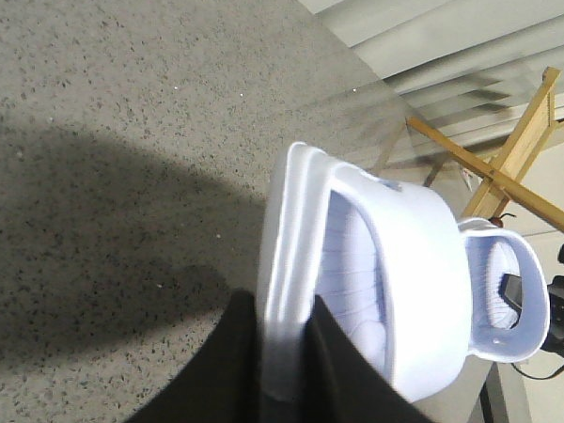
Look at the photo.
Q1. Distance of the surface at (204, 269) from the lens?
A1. About 31cm.

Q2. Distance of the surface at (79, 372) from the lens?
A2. About 22cm.

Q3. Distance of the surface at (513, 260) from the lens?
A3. About 40cm.

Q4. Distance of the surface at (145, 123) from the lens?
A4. About 28cm.

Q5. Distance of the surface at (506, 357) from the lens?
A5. About 42cm.

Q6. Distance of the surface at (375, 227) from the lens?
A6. About 13cm.

